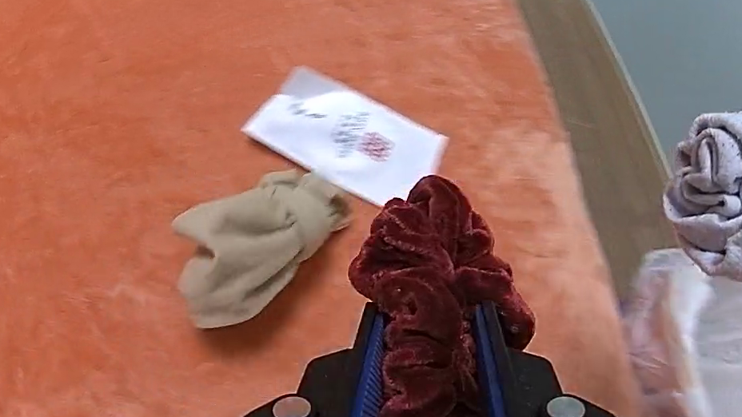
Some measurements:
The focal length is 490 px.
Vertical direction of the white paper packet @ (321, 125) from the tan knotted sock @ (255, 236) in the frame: up
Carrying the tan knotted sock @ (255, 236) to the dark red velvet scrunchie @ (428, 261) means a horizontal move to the right in the frame.
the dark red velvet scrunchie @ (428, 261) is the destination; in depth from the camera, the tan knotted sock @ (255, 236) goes closer
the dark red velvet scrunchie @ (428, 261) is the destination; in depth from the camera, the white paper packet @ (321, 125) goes closer
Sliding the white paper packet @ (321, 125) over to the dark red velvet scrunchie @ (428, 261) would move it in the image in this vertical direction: down.
